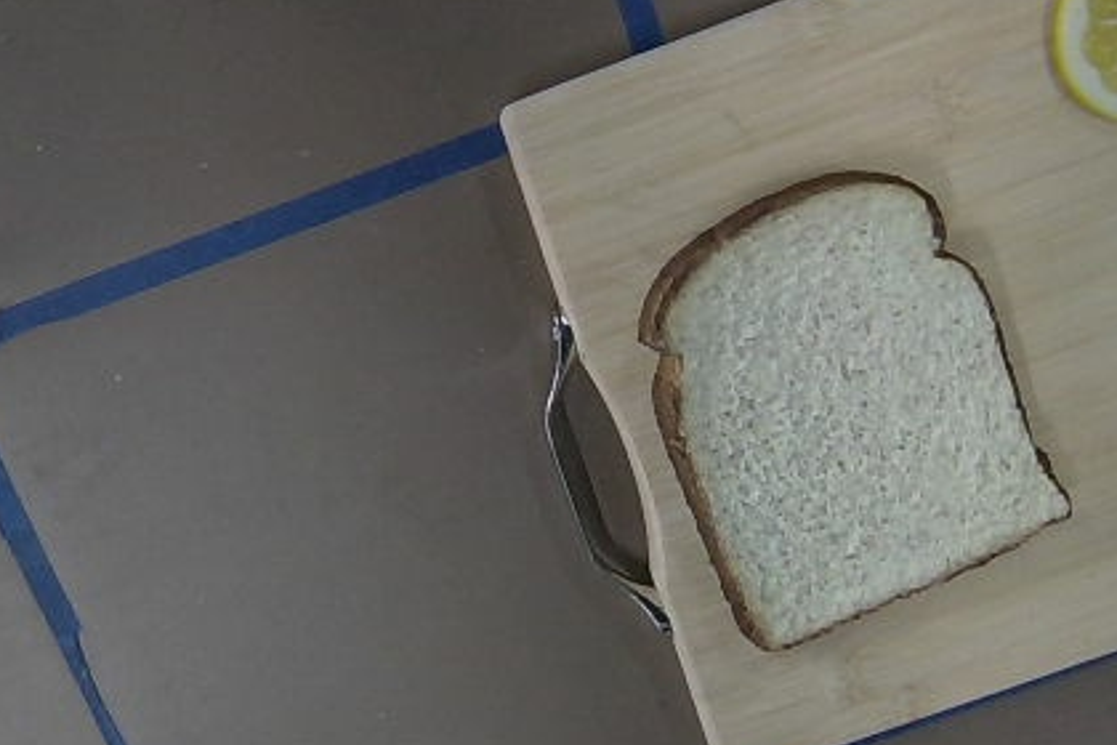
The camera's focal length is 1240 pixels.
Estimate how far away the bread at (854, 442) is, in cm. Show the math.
Real size ≈ 13.3 cm
Edges: (758, 200), (914, 591)
Apparent size = √((914 - 758)² + (591 - 200)²) = 421 px
Depth = focal length × real size / apparent size = 1240 × 13.3 / 421 = 39.2 cm
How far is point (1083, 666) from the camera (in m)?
0.43
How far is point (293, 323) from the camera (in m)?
0.38
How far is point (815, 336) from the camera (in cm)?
36.5
